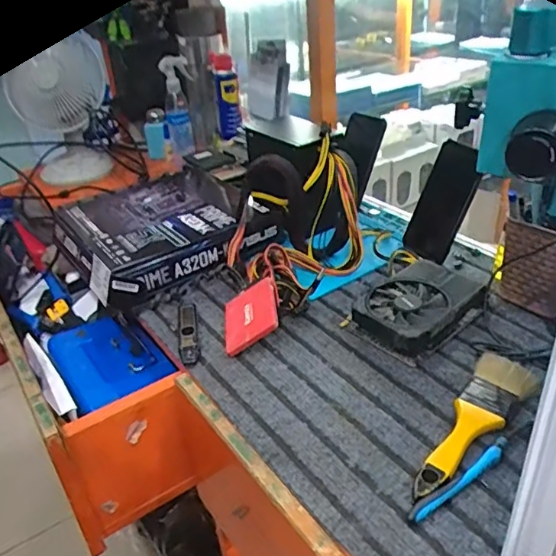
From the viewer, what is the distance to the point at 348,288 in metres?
0.74

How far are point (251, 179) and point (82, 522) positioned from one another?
48.4 centimetres

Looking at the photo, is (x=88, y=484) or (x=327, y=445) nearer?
(x=327, y=445)

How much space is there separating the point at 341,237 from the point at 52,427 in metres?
0.44

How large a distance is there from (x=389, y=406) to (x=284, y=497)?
0.15 m

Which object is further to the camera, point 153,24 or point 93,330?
point 153,24

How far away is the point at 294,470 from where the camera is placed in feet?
1.58

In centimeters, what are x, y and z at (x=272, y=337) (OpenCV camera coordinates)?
(-0.7, 7.0, 64.5)

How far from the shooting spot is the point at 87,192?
3.579ft

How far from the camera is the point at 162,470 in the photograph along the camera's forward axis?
67.6 centimetres

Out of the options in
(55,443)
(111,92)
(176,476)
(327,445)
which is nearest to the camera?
(327,445)

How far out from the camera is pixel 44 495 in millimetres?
1411

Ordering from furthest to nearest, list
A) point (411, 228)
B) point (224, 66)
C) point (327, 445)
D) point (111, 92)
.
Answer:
point (111, 92), point (224, 66), point (411, 228), point (327, 445)

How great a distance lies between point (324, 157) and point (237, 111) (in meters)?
0.46

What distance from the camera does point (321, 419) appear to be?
1.752ft

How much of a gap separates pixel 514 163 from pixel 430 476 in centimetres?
27.2

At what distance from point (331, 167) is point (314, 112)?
31.6cm

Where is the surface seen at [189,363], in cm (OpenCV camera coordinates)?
(-10.2, 9.9, 62.4)

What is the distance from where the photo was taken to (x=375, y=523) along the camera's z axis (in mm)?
435

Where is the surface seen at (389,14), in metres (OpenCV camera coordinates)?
(0.350, -0.830, 1.707)

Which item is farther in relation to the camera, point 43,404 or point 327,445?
point 43,404

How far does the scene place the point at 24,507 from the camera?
1388 mm

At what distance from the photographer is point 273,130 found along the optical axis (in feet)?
3.43
